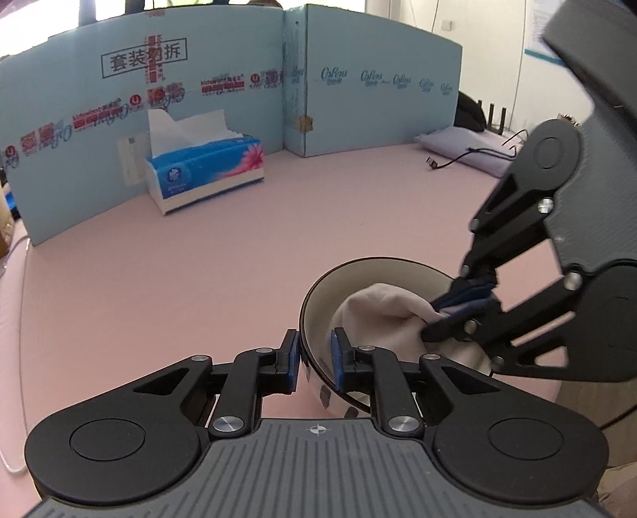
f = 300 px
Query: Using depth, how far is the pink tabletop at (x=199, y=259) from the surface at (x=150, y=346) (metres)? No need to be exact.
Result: 0.11 m
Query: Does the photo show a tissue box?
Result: Yes
